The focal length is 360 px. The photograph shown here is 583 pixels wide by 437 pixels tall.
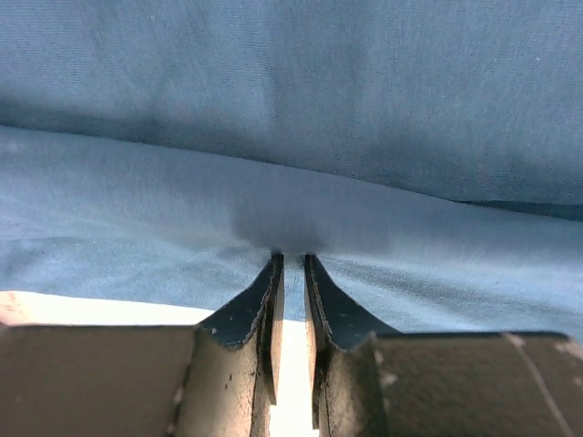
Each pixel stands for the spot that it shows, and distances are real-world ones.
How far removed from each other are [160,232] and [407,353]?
11.6 centimetres

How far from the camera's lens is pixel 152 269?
0.163m

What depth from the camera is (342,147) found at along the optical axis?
0.110 meters

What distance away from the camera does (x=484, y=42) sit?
87 mm

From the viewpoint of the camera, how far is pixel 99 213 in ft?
0.400

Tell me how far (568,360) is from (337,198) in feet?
0.291

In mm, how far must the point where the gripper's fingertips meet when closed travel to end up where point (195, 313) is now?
70

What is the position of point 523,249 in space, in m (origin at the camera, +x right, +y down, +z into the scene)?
(0.078, 0.010, 0.121)

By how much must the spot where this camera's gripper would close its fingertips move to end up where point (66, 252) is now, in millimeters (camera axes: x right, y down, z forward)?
(-100, -4, 7)

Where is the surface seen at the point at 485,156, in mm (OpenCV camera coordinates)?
(57, -19, 108)

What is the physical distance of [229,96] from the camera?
10.2 centimetres

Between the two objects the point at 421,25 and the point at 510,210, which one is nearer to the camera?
the point at 421,25

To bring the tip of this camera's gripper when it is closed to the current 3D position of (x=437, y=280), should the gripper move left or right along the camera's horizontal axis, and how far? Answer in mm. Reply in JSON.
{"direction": "right", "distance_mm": 59}

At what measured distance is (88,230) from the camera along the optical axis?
13.8 centimetres

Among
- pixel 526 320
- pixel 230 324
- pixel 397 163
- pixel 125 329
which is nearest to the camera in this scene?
pixel 125 329

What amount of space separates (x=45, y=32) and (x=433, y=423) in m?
0.121

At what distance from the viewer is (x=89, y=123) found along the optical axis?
11.2 cm

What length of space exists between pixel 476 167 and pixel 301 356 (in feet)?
0.462

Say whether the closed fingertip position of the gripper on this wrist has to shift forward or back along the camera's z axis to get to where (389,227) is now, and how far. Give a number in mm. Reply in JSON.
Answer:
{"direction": "back", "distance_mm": 29}

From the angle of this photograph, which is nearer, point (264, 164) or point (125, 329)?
point (125, 329)

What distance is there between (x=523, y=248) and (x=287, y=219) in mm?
81

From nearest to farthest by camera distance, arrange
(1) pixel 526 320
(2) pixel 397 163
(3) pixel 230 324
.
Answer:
(3) pixel 230 324, (2) pixel 397 163, (1) pixel 526 320

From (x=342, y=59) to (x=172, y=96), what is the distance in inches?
1.96

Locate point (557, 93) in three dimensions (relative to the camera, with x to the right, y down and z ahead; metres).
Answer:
(0.069, -0.034, 0.094)

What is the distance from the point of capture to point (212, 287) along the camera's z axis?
0.168 meters

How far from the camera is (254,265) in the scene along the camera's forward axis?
0.486ft

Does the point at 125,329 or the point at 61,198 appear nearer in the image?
the point at 125,329
